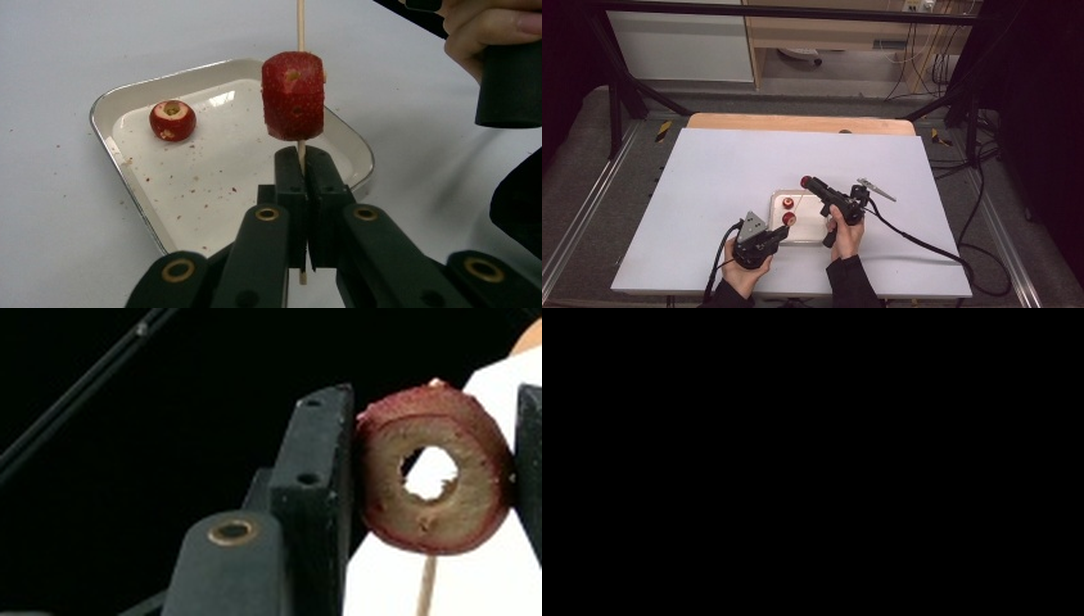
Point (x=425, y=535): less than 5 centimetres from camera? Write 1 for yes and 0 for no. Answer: 0
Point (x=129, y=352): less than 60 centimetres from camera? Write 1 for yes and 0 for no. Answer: 0
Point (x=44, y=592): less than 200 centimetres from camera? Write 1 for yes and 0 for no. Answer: 1
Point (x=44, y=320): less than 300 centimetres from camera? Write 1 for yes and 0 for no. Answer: 1
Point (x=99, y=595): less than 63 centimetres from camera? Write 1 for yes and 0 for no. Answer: 0
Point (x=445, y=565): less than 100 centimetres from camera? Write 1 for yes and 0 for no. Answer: 1
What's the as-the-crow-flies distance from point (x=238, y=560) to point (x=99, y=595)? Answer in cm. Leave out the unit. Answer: 130
